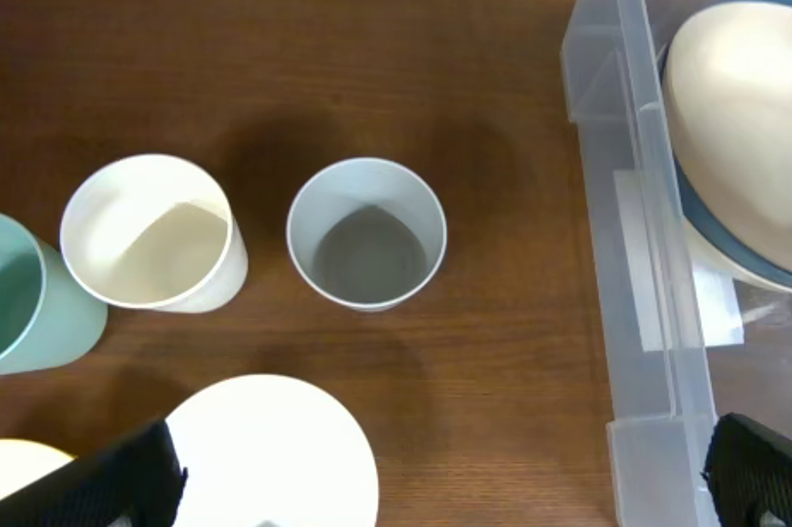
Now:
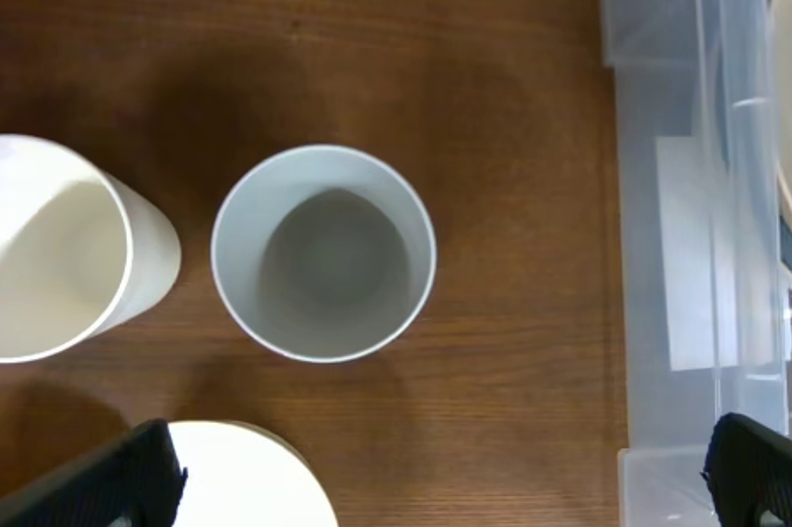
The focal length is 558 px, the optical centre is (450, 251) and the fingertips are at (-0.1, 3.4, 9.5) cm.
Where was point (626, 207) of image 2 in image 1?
[594, 225]
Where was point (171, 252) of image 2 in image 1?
[244, 260]
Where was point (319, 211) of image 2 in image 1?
[355, 228]
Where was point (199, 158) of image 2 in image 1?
[264, 195]
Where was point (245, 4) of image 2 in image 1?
[299, 86]
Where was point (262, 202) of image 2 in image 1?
[320, 207]
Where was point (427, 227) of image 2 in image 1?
[442, 223]
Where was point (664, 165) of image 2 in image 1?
[621, 190]
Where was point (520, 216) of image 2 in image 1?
[512, 234]
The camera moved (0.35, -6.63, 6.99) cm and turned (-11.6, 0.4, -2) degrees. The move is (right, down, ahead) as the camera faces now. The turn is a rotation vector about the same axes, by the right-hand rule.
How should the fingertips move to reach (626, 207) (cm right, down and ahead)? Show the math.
In image 1: (594, 225)
Lens distortion: small
With the camera's turn undone = (594, 225) rotated by (11.6, -0.4, 2) degrees = (597, 114)
Disparity in y = 114 - 207 = -93 px
Pixels from centre = 114 - 251 = -137 px
Depth = (focal length * move down - pixels from centre * move ahead) / disparity = (558 * (-6.63) - (-137) * 6.99) / (-93) = (-3699.54 - (-957.63)) / (-93) = -2741.91 / (-93) = 29.5 cm
Right of the camera = (x - centre x) * depth / focal length = (626 - 450) * 29.5 / 558 = 9.3 cm
Down from the camera = (y - centre y) * depth / focal length = (207 - 251) * 29.5 / 558 = -2.3 cm
From the fingertips = (right, down, depth) - fingertips = (9.3, -2.3, 29.5) - (-0.1, 3.4, 9.5) = (9.4, -5.7, 20.0) cm
Between the fingers? no
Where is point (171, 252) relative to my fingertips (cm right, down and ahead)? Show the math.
In image 1: (244, 260)
Lens distortion: small
With the camera's turn undone = (244, 260) rotated by (11.6, -0.4, 2) degrees = (237, 138)
Disparity in y = 138 - 252 = -114 px
Pixels from centre = 138 - 251 = -113 px
Depth = (focal length * move down - pixels from centre * move ahead) / disparity = (558 * (-6.63) - (-113) * 6.99) / (-114) = (-3699.54 - (-789.87)) / (-114) = -2909.67 / (-114) = 25.5 cm
Right of the camera = (x - centre x) * depth / focal length = (171 - 450) * 25.5 / 558 = -12.8 cm
Down from the camera = (y - centre y) * depth / focal length = (252 - 251) * 25.5 / 558 = 0.0 cm
From the fingertips = (right, down, depth) - fingertips = (-12.8, 0.0, 25.5) - (-0.1, 3.4, 9.5) = (-12.7, -3.4, 16.0) cm
Between the fingers? no
